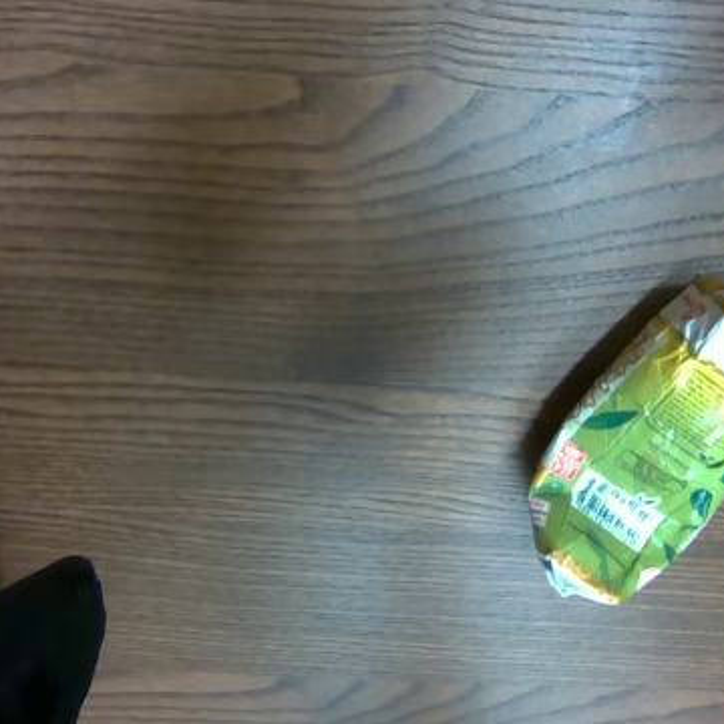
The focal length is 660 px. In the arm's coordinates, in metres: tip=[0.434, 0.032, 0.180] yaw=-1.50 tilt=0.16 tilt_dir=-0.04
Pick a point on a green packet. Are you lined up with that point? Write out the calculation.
Green packet: at (648, 453)
Going straight down, the gripper lands at: (426, 311)
Offset right in the picture ≈ 0.085 m
Offset up in the picture ≈ -0.044 m
Picture right, in the arm's axes = (cos(yaw), sin(yaw)) = (cos(-1.50), sin(-1.50)) = (0.071, -0.997)
Picture up, in the arm's axes = (-sin(yaw), cos(yaw)) = (0.997, 0.071)
Move = offset right · picture right + offset up · picture up = 0.085 · (0.071, -0.997) + (-0.044) · (0.997, 0.071) = (-0.038, -0.088) m
New position = tip + move = (0.434, 0.032) + (-0.038, -0.088) = (0.396, -0.056) m
Distance to move = √((-0.038)² + (-0.088)²) = 0.096 m
Lined up (within 0.02 m)? 0.096 ≥ 0.02, so no
